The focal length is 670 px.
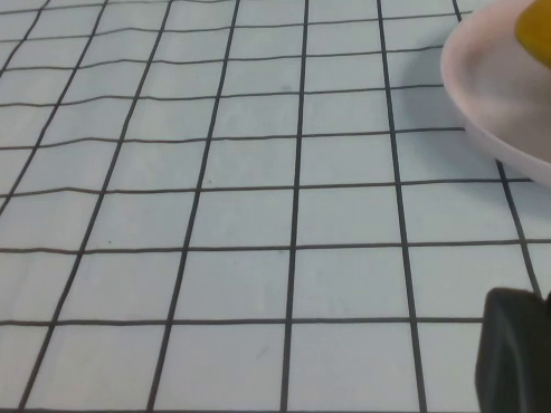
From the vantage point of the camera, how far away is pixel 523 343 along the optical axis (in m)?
0.089

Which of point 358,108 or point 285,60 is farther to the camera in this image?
point 285,60

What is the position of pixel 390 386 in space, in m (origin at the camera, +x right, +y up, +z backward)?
(0.042, -0.065, -0.246)

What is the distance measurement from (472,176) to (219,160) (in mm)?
127

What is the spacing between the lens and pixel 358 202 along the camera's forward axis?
318 millimetres

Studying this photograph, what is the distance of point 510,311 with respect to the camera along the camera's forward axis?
100 mm

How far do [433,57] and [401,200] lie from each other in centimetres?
12.7

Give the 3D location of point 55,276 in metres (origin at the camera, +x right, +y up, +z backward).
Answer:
(-0.099, -0.031, -0.305)

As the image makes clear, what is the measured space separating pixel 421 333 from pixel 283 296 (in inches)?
2.29

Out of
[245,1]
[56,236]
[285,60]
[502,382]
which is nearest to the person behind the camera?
[502,382]

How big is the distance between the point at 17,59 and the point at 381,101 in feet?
0.814

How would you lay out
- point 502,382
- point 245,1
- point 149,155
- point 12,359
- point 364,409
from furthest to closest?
point 245,1 → point 149,155 → point 12,359 → point 364,409 → point 502,382

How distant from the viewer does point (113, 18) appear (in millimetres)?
484

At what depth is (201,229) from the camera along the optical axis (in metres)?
0.317

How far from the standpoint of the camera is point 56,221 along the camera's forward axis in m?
0.332

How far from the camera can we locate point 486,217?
0.302 metres

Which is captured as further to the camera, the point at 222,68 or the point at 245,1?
the point at 245,1

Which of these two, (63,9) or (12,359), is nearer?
(12,359)

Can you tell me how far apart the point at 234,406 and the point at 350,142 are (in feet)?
0.521

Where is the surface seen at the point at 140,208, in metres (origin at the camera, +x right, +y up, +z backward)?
(-0.067, -0.001, -0.333)

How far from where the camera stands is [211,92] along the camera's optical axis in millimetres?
402

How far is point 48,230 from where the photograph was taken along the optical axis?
1.074ft

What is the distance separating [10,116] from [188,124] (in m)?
0.112
